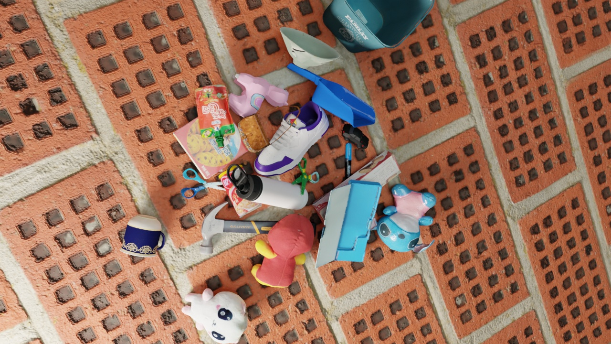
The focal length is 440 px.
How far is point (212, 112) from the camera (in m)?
1.060
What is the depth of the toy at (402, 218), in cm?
127.0
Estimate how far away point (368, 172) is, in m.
1.220
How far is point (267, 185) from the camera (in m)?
1.082
